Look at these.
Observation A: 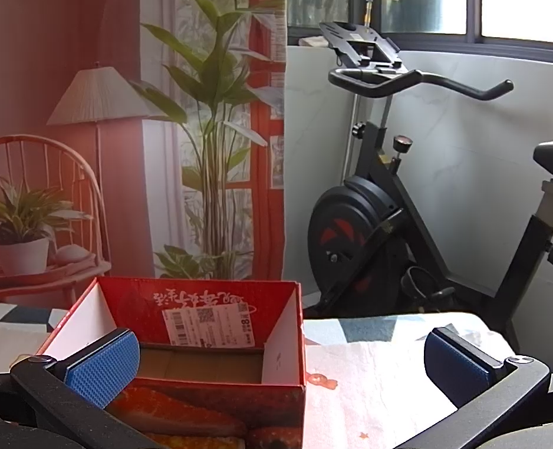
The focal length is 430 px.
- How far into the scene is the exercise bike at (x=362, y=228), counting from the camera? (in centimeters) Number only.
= 137.1
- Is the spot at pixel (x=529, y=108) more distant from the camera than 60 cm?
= yes
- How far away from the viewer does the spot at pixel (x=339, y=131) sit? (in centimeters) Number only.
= 169.3
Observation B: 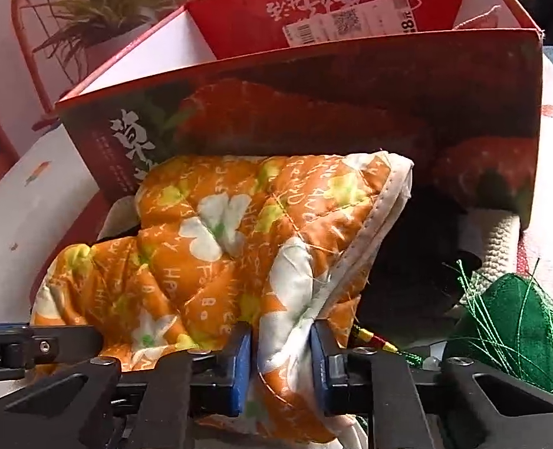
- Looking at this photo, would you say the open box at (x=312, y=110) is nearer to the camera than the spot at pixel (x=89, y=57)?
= yes
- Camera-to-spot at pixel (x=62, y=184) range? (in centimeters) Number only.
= 48.8
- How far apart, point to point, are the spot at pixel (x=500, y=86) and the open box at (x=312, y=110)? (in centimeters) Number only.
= 10.0
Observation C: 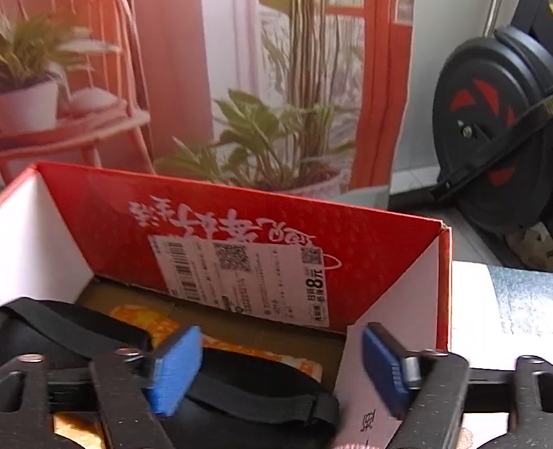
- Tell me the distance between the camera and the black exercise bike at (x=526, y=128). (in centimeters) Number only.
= 79.9
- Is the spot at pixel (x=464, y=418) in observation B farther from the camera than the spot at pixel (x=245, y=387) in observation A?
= no
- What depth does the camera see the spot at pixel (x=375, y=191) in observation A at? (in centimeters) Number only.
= 130.3
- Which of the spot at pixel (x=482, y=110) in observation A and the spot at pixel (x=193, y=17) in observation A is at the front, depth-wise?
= spot at pixel (x=193, y=17) in observation A
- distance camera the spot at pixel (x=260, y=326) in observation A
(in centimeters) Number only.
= 65.4
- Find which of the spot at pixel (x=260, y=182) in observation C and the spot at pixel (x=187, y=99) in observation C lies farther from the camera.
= spot at pixel (x=260, y=182) in observation C
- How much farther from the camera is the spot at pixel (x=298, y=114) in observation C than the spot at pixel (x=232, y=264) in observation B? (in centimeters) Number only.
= 63.0
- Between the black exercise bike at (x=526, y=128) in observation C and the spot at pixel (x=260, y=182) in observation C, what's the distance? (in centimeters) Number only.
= 57.3
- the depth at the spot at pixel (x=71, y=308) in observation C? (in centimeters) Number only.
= 29.9
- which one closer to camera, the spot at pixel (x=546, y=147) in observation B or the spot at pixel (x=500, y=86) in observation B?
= spot at pixel (x=500, y=86) in observation B
